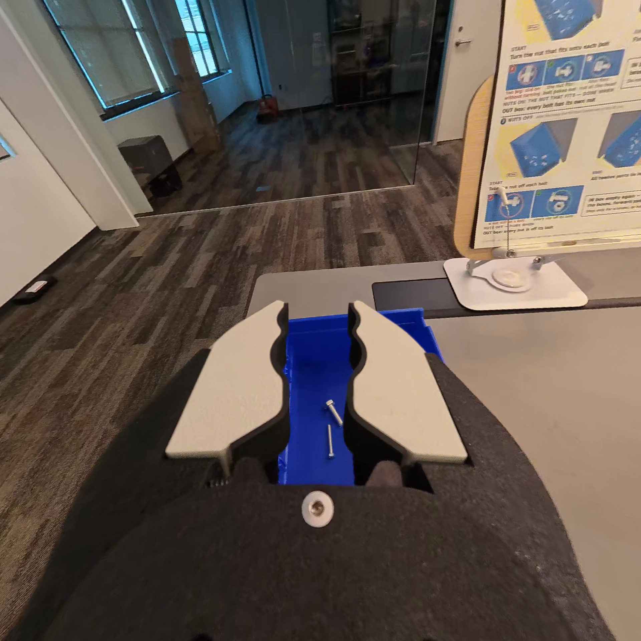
The real-world distance between pixel <316, 61> and pixel <15, 135> is approximately four hundred ninety-two centimetres.
Along the camera's viewing axis, pixel <31, 231> is two hundred fifteen centimetres out.
Pixel <129, 214> appears at a camera distance of two hundred sixty-four centimetres.
The distance from the camera to pixel <316, 61> comes out to four hundred ninety-two centimetres.
Along the camera's viewing axis, pixel <15, 135> is two hundred eight centimetres out.
